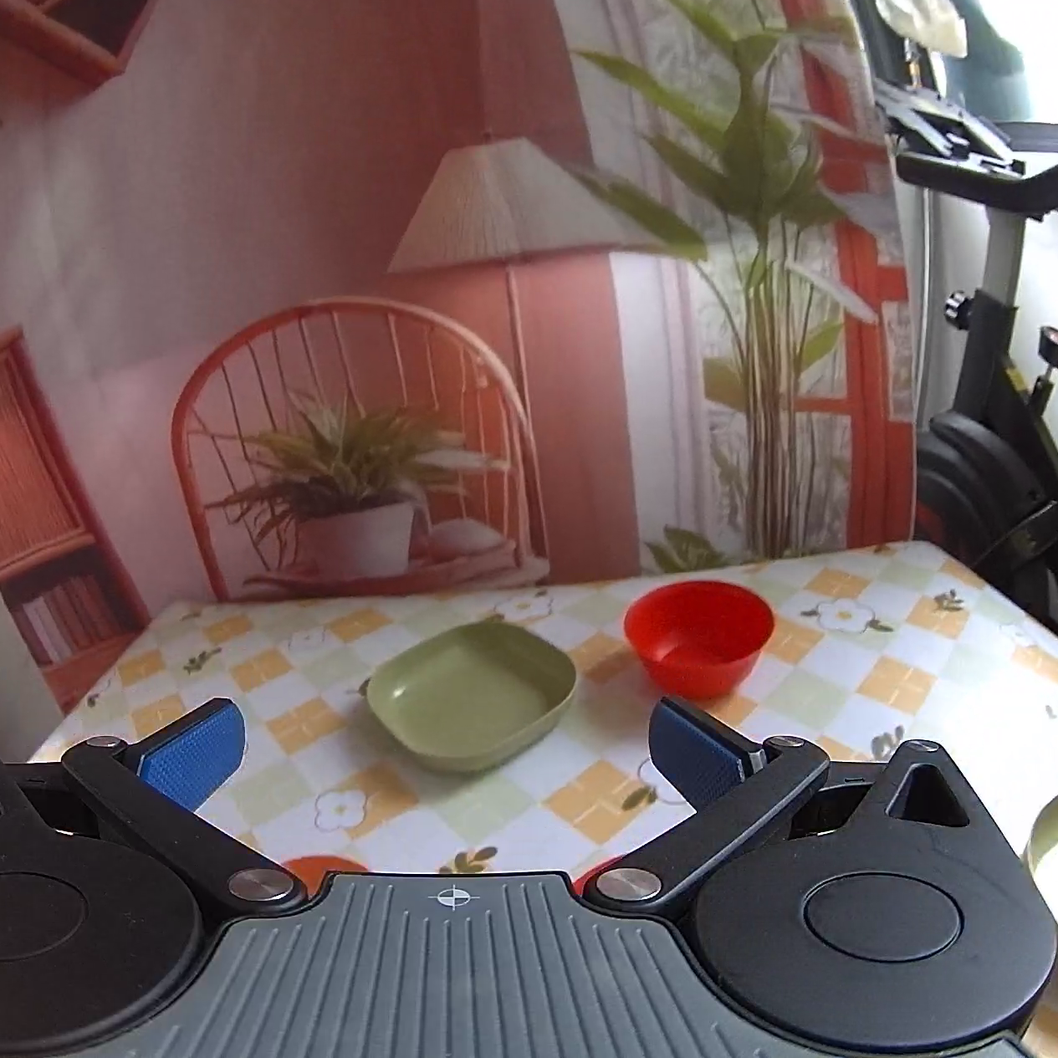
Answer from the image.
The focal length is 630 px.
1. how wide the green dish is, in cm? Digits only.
14.2
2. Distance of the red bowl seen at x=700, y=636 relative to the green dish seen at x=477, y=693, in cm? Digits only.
19.1
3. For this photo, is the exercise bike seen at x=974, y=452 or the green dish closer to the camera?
green dish
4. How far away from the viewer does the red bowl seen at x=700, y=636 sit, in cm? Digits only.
48.5
